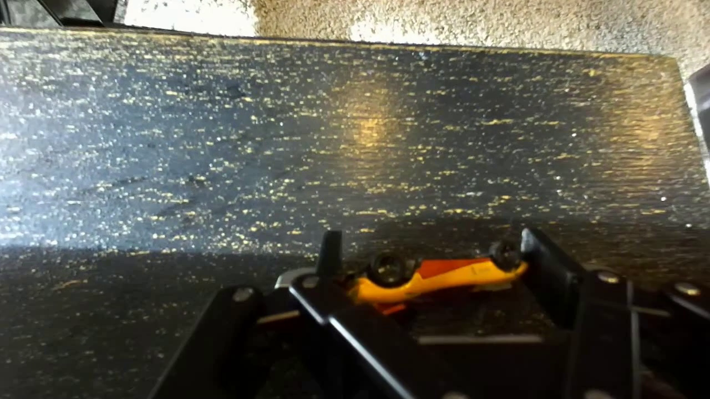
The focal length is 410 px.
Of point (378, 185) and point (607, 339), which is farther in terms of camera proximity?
point (378, 185)

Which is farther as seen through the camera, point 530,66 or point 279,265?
point 530,66

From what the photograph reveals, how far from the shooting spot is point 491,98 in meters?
0.20

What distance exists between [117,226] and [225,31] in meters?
0.55

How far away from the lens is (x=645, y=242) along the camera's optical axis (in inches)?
7.55

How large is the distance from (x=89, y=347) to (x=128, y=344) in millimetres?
13

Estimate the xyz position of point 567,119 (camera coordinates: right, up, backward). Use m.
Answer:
(0.104, 0.041, -0.201)

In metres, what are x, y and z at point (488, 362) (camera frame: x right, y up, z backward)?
(0.028, -0.035, -0.089)

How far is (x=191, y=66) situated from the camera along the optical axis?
7.01 inches

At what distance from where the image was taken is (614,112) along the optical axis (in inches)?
8.14

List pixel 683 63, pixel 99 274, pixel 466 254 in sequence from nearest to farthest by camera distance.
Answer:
pixel 99 274
pixel 466 254
pixel 683 63

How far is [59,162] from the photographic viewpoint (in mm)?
161

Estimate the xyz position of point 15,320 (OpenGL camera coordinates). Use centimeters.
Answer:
(-12.3, -4.2, -14.7)

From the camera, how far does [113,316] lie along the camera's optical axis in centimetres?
15.2

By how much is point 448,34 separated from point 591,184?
591 millimetres

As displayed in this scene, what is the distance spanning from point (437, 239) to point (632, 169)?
108 mm

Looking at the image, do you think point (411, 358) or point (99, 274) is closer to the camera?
point (411, 358)

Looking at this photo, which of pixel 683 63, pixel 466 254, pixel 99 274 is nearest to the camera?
pixel 99 274

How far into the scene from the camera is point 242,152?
0.568 feet

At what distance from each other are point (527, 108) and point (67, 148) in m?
0.20

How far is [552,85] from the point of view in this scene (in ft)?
0.67

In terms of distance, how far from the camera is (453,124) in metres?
0.19

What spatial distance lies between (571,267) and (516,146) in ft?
0.27
